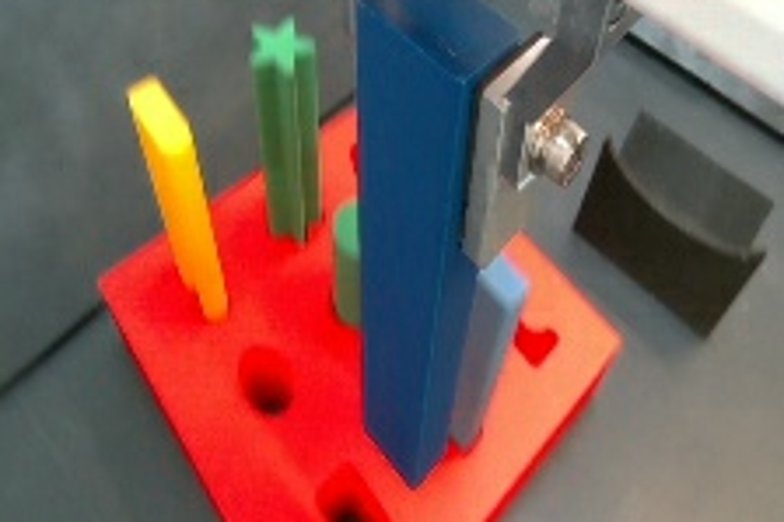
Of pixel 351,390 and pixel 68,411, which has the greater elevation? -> pixel 351,390
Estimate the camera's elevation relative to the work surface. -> about 32.5 centimetres
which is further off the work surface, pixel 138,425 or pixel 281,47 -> pixel 281,47
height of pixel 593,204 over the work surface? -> about 2.8 centimetres
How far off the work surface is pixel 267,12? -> about 6.6 centimetres
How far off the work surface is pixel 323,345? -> about 4.9 centimetres
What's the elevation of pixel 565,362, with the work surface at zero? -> about 5.0 centimetres
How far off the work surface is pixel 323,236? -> about 4.9 centimetres
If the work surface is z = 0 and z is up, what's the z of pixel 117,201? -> about 3.6 centimetres
